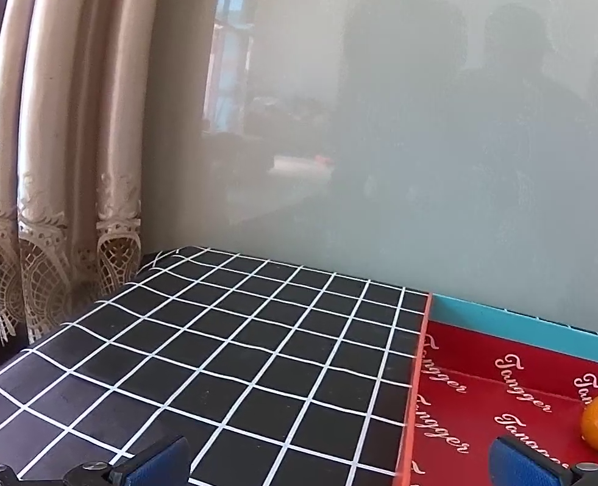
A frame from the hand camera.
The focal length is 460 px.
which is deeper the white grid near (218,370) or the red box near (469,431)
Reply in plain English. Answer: Between the white grid near (218,370) and the red box near (469,431), the greater distance from the camera belongs to the white grid.
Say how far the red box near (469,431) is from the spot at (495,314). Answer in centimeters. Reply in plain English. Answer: As the crow flies, the red box near (469,431) to the spot at (495,314) is 9.3 cm.
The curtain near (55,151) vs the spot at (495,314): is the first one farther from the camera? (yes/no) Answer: Yes
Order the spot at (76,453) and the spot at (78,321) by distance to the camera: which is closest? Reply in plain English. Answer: The nearer to the camera, of the spot at (76,453) and the spot at (78,321), is the spot at (76,453).
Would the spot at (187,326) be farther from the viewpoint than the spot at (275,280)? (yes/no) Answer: No
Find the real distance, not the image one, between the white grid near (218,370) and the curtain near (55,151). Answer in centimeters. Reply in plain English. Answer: The vector from the white grid near (218,370) to the curtain near (55,151) has a length of 35.8 cm.
